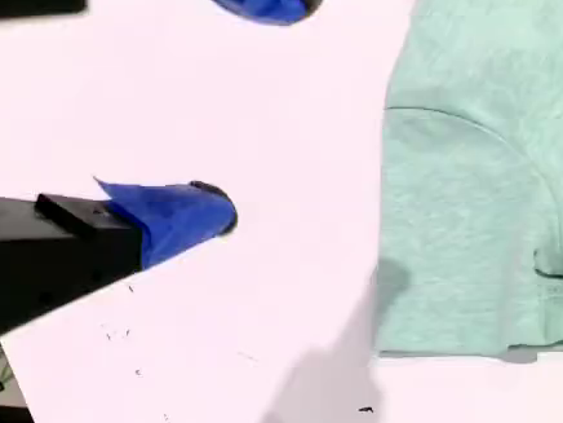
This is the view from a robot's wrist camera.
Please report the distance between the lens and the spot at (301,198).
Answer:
Roughly 18.7 cm
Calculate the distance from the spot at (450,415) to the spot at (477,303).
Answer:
Roughly 3.3 cm
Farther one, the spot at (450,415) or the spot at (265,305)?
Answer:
The spot at (265,305)
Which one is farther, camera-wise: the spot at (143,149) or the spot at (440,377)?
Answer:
The spot at (143,149)
